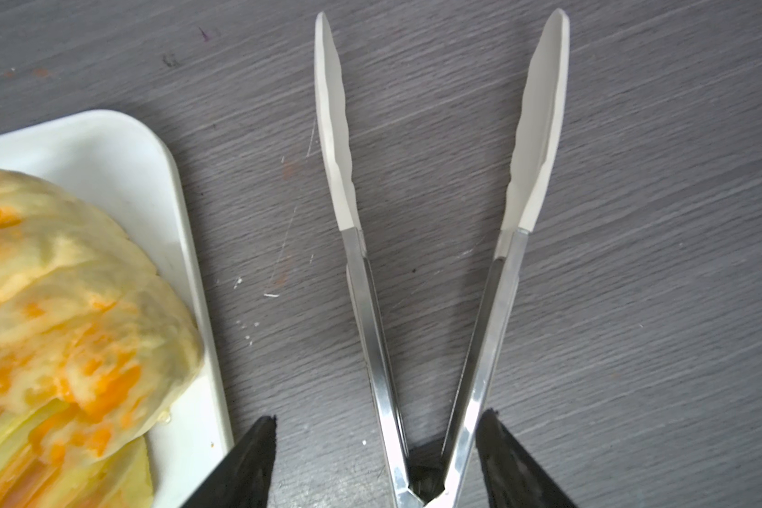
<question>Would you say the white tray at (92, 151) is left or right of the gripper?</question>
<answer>left</answer>
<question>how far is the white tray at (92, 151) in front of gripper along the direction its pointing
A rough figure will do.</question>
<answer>4 in</answer>
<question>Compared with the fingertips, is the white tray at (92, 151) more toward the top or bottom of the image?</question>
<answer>top</answer>
